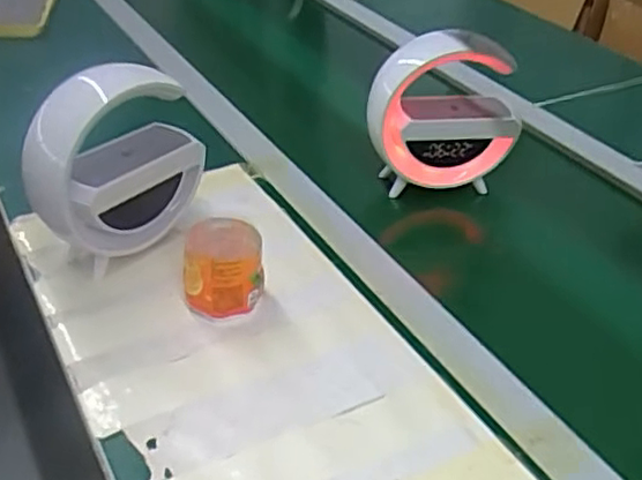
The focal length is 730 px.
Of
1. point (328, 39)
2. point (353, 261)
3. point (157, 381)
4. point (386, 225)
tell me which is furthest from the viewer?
point (328, 39)

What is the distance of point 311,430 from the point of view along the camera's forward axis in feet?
1.629

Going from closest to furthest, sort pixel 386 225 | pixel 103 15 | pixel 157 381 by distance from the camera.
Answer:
pixel 157 381 → pixel 386 225 → pixel 103 15

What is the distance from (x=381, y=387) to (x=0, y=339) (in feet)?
3.735

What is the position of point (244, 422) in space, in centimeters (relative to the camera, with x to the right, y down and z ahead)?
(-5.2, 12.3, 49.8)

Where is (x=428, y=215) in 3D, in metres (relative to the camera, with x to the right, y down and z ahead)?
(0.113, -0.026, 0.773)

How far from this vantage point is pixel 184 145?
62.0 cm

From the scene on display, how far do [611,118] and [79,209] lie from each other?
2.489 ft

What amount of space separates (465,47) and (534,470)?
0.386 metres

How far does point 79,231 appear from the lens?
0.573 m

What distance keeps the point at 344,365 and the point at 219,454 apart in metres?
0.115

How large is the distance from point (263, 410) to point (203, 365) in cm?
6.1

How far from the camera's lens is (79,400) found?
1.662ft

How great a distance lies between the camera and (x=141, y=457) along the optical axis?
1.547 feet

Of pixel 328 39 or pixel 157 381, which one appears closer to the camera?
pixel 157 381

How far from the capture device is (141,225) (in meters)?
0.609

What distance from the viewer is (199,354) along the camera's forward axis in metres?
0.550

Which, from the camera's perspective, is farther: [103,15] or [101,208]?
[103,15]

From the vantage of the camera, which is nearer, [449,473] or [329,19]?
[449,473]

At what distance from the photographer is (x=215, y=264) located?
539mm

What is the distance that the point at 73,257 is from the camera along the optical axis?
621 mm

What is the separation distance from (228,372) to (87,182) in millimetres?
181

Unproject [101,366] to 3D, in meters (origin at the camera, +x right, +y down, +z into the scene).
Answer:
(-0.161, 0.093, 0.536)
